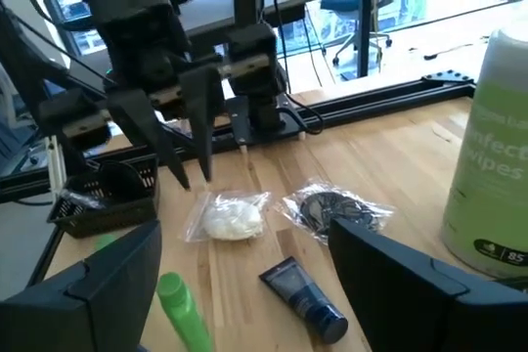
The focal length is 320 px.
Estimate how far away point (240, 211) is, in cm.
40.8
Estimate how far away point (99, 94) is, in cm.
50.9
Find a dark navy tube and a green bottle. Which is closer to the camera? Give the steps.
Dark navy tube: at (286, 278), depth ≈ 33.3 cm
Green bottle: at (172, 289), depth ≈ 24.8 cm
Depths: 24.8 < 33.3
Closer to the camera: green bottle
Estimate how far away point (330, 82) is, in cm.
272.5
